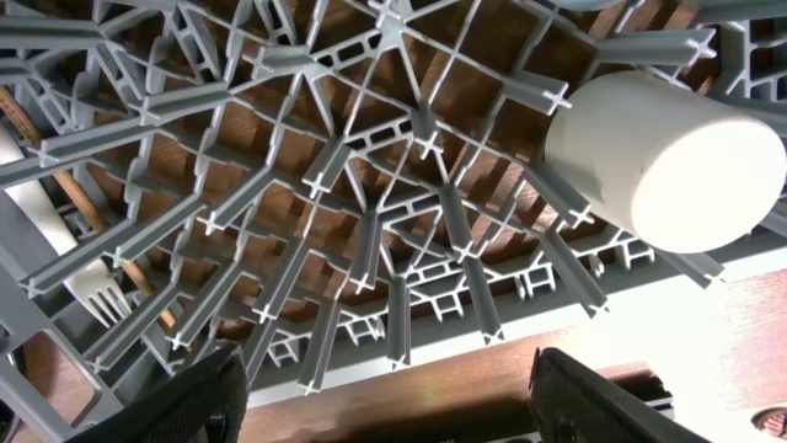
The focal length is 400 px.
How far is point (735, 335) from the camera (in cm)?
31.3
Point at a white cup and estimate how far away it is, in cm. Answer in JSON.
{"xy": [659, 160], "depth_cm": 15.1}
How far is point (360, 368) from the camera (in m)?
0.298
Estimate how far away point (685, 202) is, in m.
0.156
